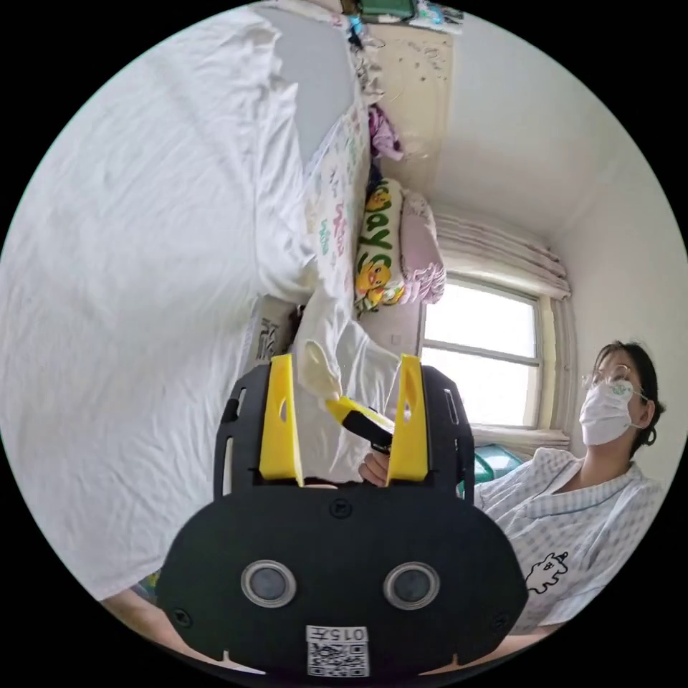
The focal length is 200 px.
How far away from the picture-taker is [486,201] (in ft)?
5.43

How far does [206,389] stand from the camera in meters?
0.22

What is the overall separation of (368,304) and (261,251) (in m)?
1.29

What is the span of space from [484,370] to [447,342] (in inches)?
21.98

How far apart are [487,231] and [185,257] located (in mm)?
2694

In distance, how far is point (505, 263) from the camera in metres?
1.67

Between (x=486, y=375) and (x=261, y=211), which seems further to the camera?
(x=486, y=375)

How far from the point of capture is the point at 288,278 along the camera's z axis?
0.39 m

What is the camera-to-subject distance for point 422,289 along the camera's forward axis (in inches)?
54.93

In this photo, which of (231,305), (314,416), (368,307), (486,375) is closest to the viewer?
(231,305)

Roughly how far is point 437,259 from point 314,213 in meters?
0.97

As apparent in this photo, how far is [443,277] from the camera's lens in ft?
4.11

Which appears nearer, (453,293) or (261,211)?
(261,211)

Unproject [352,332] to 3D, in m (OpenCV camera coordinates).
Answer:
(0.016, -0.043, 0.477)

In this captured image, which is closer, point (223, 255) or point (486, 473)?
point (223, 255)

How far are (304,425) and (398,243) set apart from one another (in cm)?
129.4

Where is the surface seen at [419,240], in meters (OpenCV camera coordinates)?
(0.493, -0.736, 1.184)

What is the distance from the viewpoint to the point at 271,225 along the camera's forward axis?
11.70 inches

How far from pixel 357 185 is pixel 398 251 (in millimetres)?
499

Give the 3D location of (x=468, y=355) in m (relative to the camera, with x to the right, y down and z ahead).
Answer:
(1.347, 0.060, 1.985)

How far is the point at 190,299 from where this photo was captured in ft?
0.58

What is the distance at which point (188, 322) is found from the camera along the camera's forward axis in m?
0.18

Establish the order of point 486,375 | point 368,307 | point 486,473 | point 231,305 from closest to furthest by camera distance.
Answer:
point 231,305 < point 486,473 < point 368,307 < point 486,375
